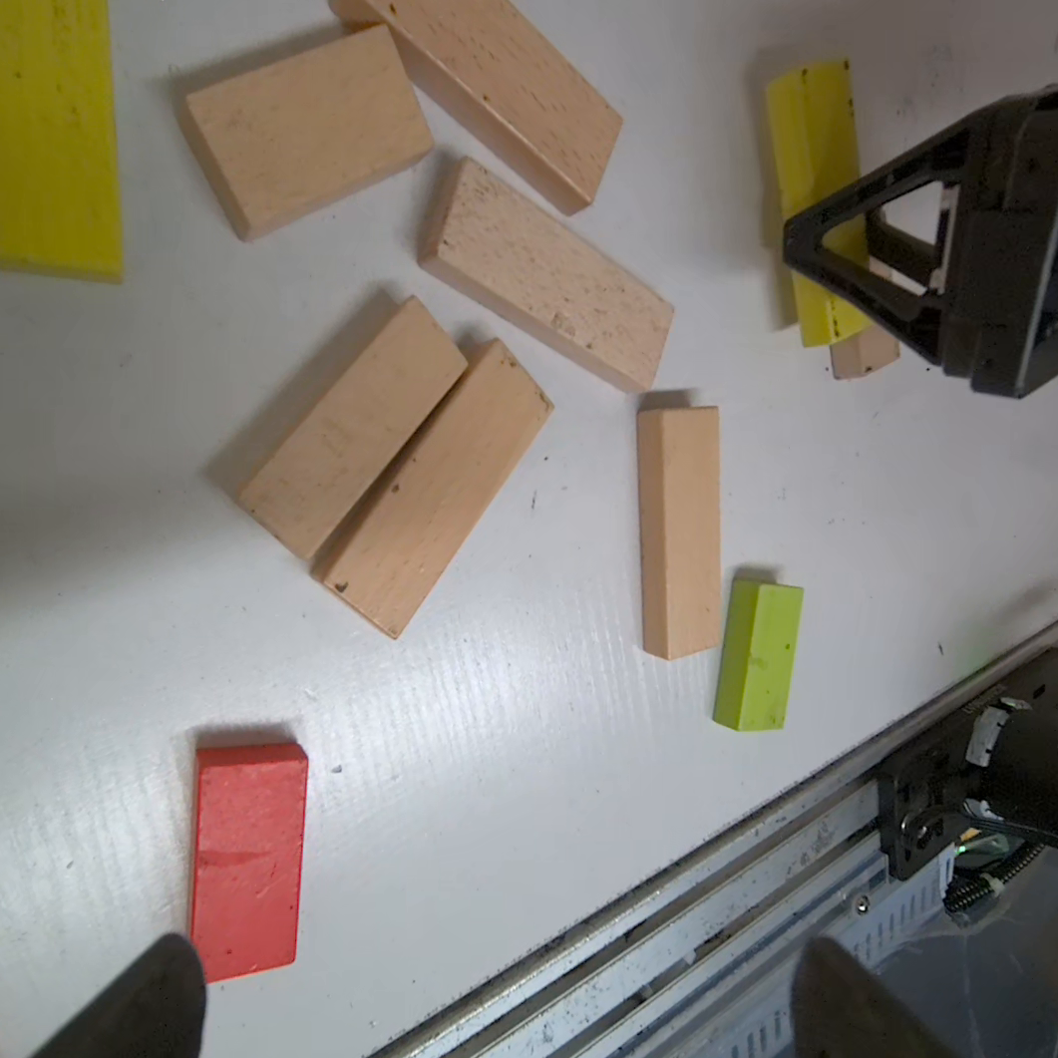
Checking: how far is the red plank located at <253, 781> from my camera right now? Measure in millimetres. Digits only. 185
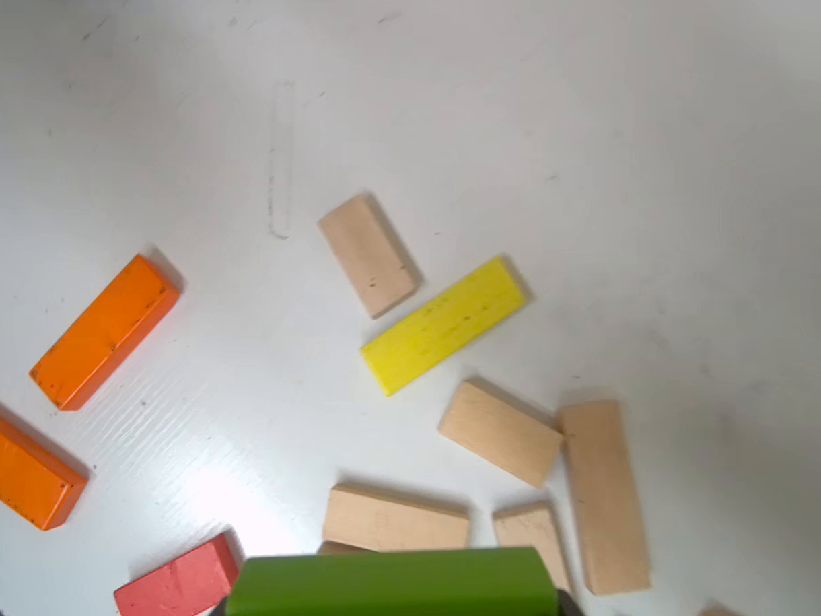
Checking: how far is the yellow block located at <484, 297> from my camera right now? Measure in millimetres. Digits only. 243
